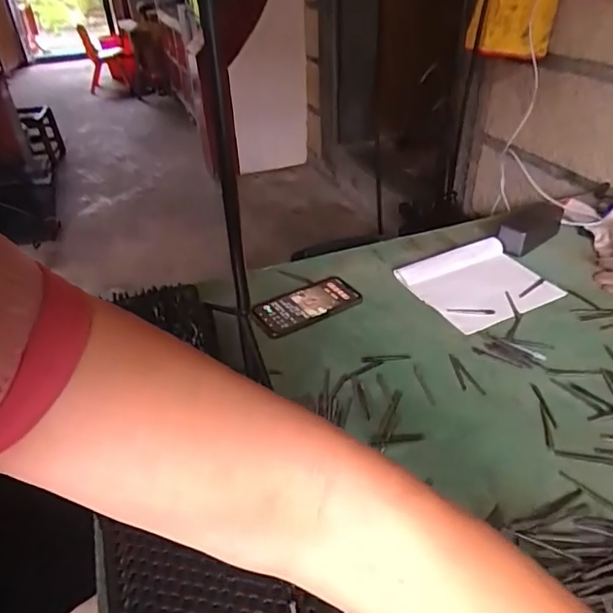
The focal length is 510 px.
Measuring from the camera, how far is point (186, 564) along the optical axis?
1.270ft

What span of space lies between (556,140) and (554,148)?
18mm

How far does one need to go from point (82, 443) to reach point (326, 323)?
1.848 ft

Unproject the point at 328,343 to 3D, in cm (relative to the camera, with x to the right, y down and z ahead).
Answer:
(3.0, 5.1, 70.4)

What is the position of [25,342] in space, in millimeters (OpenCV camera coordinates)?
(-90, 12, 163)

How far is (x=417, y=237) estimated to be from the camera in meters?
0.931

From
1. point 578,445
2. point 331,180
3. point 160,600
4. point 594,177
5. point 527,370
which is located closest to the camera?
point 160,600

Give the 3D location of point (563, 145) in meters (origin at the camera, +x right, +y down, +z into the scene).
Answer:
(0.587, -0.368, 1.164)

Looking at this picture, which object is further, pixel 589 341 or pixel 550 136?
pixel 550 136

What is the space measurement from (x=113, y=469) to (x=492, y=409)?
51.0 centimetres

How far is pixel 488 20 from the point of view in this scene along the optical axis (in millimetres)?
1052

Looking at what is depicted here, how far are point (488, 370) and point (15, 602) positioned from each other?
58.7 centimetres

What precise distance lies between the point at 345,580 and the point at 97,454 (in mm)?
126

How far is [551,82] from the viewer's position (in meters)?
1.172

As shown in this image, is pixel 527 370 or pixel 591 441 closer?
pixel 591 441

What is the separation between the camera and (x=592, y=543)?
462 millimetres

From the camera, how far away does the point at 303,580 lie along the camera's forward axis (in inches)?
9.54

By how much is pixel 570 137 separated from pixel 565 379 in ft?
2.444

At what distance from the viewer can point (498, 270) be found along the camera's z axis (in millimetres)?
823

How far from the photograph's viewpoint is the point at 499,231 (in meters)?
0.889

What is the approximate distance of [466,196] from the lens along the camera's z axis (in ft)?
4.973

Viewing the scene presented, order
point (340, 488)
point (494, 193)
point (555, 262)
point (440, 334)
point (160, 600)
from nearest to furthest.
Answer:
1. point (340, 488)
2. point (160, 600)
3. point (440, 334)
4. point (555, 262)
5. point (494, 193)

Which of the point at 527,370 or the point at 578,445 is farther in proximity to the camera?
the point at 527,370
